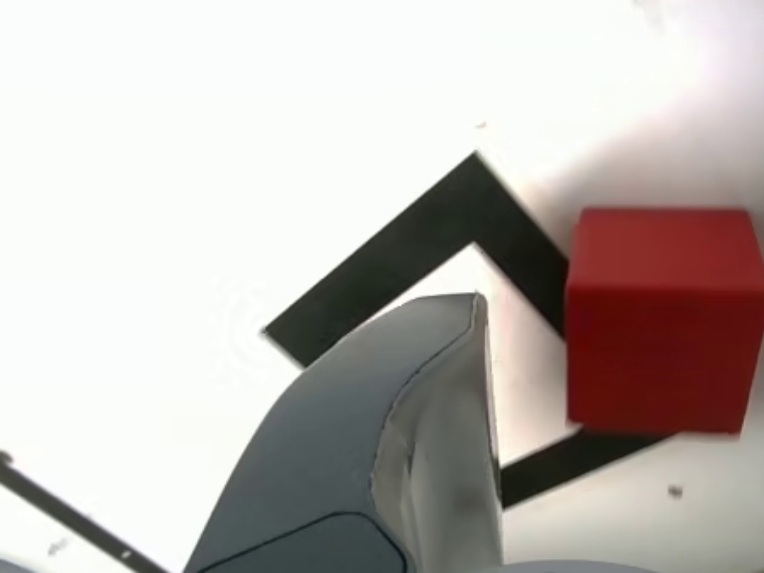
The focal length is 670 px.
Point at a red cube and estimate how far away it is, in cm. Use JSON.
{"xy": [666, 284], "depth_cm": 13.4}
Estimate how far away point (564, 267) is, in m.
0.18
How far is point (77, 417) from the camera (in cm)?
26.6
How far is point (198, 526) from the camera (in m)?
0.30
